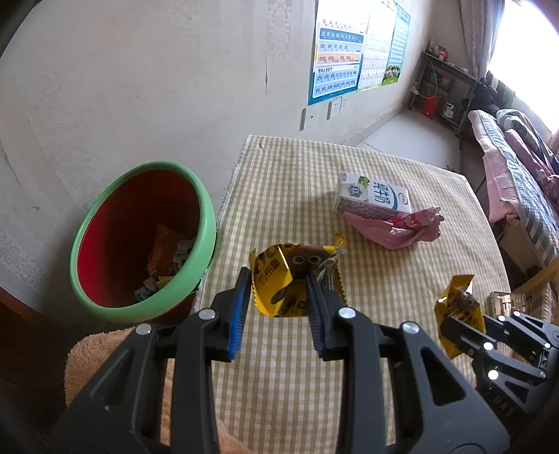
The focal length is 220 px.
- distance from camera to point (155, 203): 34.6 centimetres
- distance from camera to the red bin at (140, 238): 37.6 centimetres
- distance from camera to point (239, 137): 53.3 centimetres
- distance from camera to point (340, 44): 55.2 centimetres
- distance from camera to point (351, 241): 27.0 centimetres
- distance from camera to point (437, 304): 12.4 centimetres
